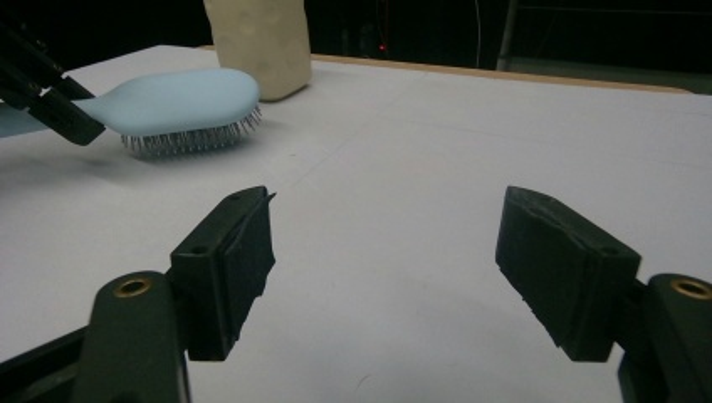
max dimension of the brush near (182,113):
11.4 centimetres
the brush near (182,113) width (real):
6.2 centimetres
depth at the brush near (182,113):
26.7 centimetres
